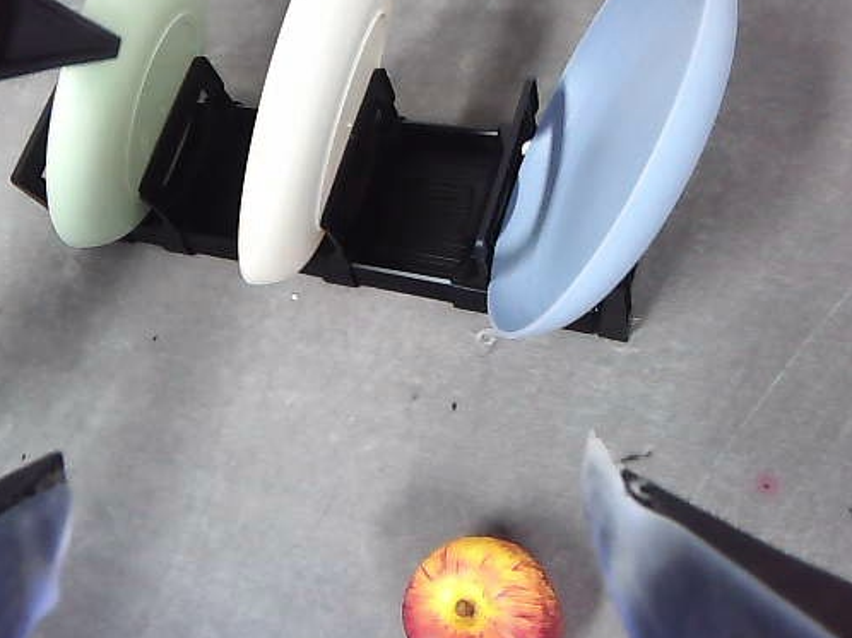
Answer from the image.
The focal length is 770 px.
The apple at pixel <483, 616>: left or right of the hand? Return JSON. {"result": "right"}
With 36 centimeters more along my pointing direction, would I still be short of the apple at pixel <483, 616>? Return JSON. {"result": false}
